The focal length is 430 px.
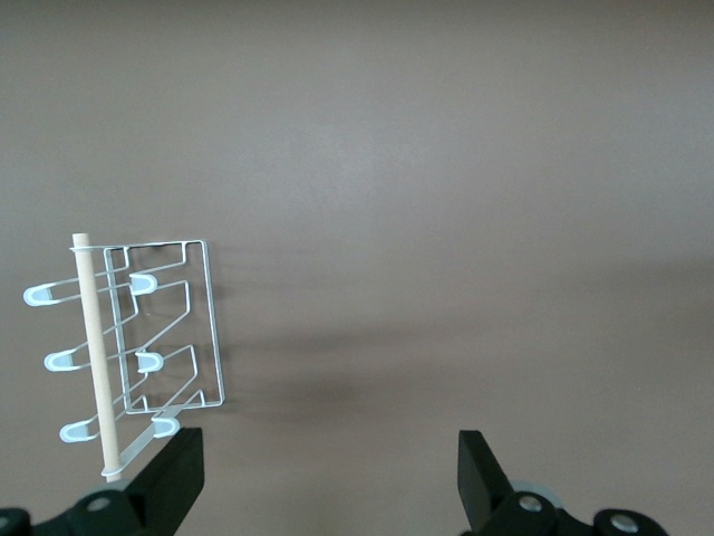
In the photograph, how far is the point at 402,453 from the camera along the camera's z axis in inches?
24.17

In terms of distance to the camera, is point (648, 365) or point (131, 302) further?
point (648, 365)

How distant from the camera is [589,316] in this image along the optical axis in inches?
23.71

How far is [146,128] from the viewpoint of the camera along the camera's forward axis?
0.555m

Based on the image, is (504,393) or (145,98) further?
(504,393)

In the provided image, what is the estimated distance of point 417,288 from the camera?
59.0 cm

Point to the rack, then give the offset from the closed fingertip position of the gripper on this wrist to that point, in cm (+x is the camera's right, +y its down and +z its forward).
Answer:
(209, 325), offset (-19.5, 0.9, 42.0)

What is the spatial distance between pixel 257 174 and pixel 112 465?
0.366 metres

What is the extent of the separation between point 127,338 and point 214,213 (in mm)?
208

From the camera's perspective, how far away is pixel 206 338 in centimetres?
58.7

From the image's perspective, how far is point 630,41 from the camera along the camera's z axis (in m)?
0.564

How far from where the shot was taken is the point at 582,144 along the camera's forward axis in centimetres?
57.6

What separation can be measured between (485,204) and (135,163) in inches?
18.29

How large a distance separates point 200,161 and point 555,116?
0.472 metres

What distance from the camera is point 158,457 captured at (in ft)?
0.445

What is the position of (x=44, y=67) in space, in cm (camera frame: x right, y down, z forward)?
(-40.0, -25.9, 54.3)

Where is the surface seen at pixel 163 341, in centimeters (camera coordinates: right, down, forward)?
(-26.7, 9.3, 58.4)
